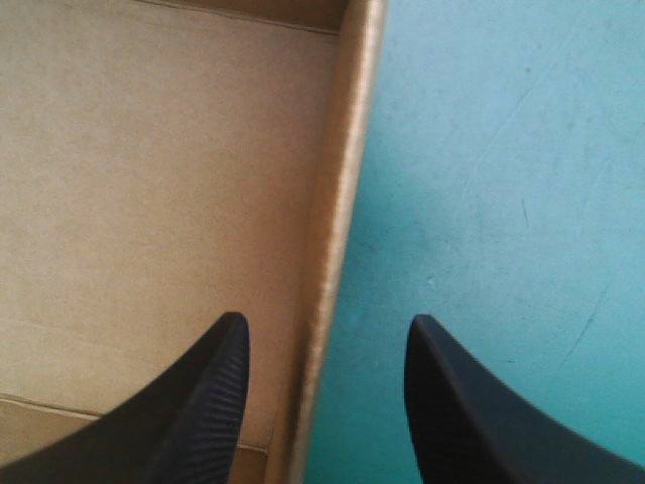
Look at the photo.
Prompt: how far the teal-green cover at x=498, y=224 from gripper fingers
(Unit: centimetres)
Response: 10.6 cm

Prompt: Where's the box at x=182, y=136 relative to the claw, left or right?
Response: left

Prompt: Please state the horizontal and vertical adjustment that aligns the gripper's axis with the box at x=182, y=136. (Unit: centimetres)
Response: 5.7 cm left, 3.4 cm up

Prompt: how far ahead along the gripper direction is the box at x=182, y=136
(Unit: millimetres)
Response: 94 mm

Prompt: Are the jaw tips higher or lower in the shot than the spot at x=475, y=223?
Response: lower

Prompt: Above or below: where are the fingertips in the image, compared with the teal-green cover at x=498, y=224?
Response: below

